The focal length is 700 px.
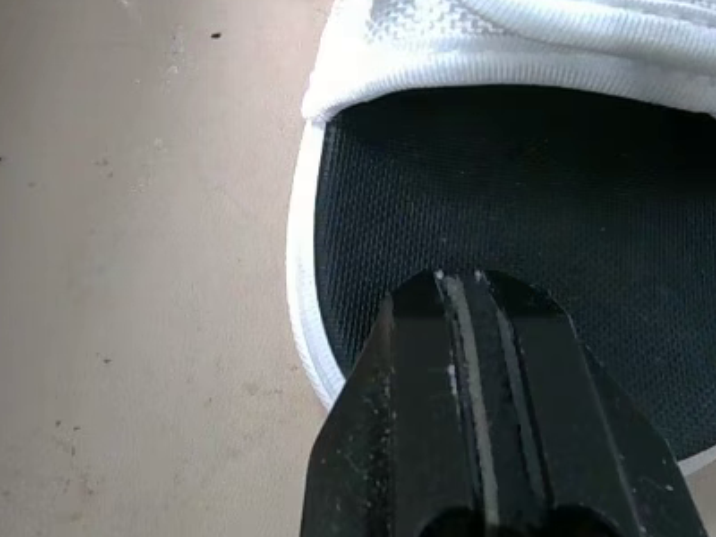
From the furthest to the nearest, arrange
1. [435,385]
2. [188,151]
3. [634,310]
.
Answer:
[188,151] > [634,310] > [435,385]

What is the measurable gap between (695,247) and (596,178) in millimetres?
20

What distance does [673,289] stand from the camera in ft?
0.350

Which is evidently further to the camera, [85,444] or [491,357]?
[85,444]

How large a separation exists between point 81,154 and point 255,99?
0.107ft

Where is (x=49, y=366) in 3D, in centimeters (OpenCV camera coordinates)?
(-5.0, 1.6, 11.6)

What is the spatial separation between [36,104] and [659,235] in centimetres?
11.1

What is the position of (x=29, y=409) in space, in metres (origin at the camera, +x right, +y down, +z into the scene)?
(-0.052, 0.022, 0.114)

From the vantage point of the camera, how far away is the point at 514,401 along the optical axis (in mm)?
63

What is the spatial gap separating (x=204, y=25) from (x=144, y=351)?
0.066 metres

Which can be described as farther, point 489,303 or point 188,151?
point 188,151

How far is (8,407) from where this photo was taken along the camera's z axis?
0.374 ft

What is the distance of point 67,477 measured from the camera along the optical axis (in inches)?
4.41

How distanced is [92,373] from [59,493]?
1.8 cm

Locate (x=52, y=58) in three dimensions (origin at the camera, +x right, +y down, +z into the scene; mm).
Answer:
(-58, -40, 132)

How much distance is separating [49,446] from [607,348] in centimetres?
8.7

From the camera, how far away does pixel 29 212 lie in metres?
0.122

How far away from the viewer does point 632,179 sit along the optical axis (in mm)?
109

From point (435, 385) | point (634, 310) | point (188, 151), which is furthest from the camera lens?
point (188, 151)

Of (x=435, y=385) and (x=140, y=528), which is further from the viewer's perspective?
(x=140, y=528)

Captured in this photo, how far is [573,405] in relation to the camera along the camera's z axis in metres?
0.064

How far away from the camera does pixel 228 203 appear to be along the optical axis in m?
0.125

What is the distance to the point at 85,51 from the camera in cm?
13.4
